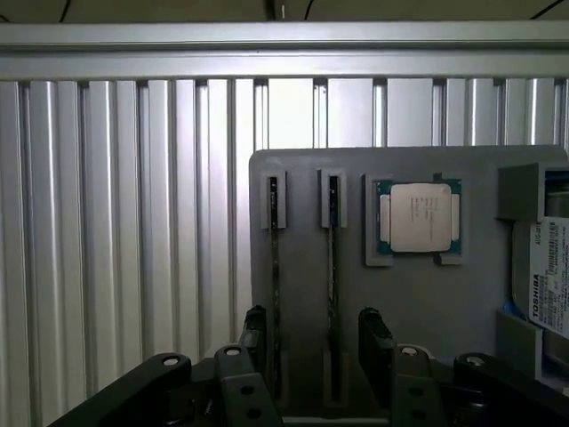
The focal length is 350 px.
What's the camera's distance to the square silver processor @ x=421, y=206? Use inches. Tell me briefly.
In this image, the depth of the square silver processor @ x=421, y=206 is roughly 8.4 in.

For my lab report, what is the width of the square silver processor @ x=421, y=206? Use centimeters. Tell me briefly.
The width across the square silver processor @ x=421, y=206 works out to 3.8 cm.

